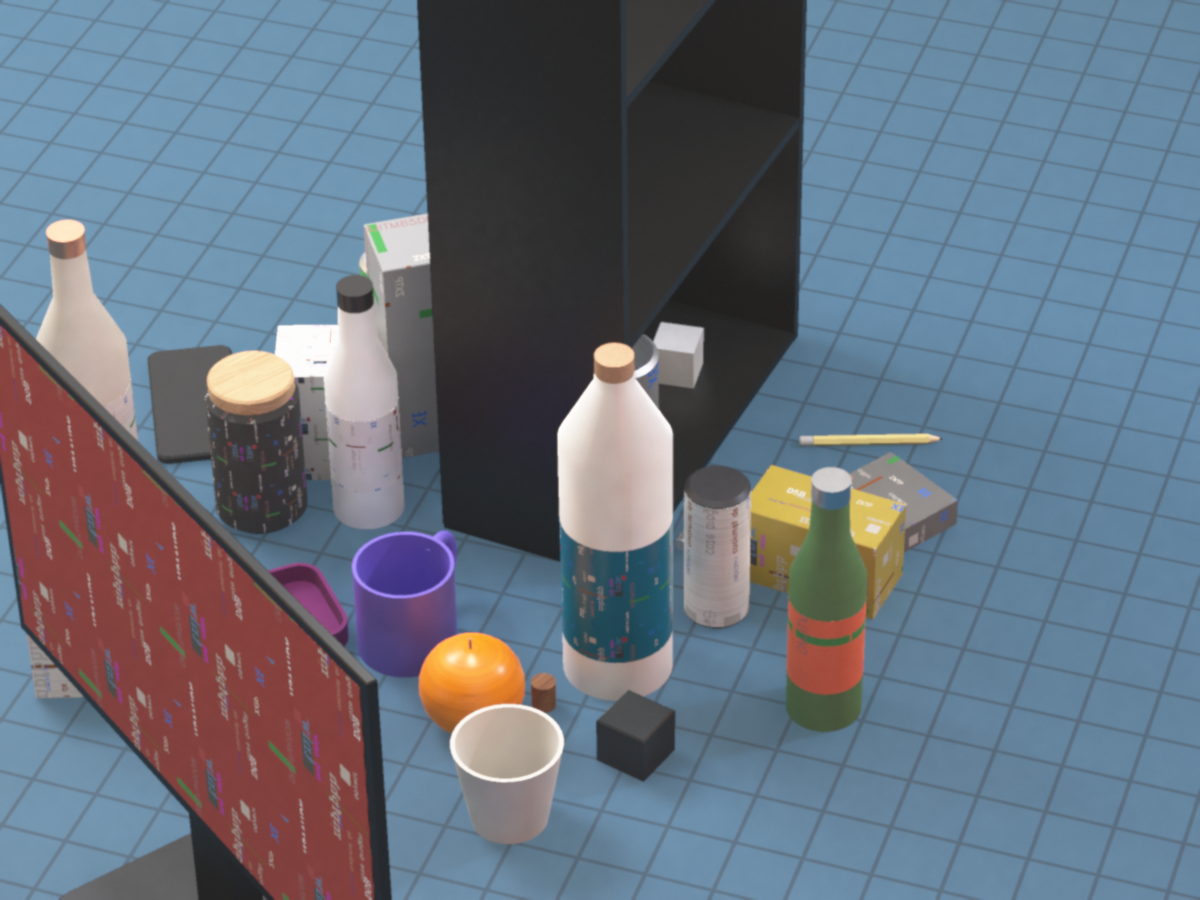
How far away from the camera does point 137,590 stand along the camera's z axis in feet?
8.448

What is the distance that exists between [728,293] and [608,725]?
0.585 metres

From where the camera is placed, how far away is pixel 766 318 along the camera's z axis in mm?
3321

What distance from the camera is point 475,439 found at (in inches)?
120.02

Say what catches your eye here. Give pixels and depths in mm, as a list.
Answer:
- bottle (362, 415): 3049 mm
- cube (679, 354): 3237 mm

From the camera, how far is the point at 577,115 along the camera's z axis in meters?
2.801

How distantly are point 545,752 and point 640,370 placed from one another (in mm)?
401

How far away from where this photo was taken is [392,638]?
295.4 centimetres

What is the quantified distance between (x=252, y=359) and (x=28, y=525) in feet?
1.324

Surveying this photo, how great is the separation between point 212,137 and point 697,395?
62.7cm

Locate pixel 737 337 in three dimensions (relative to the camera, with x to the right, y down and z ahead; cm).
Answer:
(12.2, -10.0, 331.3)

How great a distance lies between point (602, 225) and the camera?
9.365 feet

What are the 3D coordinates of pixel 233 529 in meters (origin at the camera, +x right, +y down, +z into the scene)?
(-0.308, 0.067, 3.127)

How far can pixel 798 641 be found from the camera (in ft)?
9.442

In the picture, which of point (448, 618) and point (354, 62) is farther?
point (354, 62)

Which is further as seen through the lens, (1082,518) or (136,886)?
(1082,518)

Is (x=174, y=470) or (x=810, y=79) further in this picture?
(x=810, y=79)

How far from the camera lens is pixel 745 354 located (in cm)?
329.3
